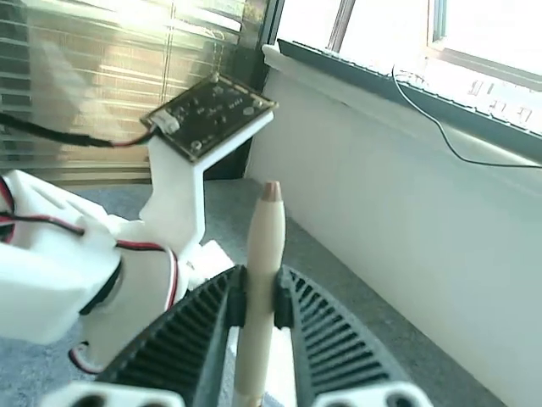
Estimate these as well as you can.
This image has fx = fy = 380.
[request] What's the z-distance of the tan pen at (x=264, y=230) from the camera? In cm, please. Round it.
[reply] It's 12 cm away.
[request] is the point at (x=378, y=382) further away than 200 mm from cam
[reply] nope
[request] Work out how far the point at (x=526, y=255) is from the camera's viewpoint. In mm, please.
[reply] 415 mm.
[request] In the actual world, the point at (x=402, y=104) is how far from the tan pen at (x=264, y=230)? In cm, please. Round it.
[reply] Roughly 40 cm.
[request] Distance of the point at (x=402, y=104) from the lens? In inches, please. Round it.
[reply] I'd estimate 18 in.
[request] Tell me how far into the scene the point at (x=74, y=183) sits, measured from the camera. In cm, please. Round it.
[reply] 65 cm.
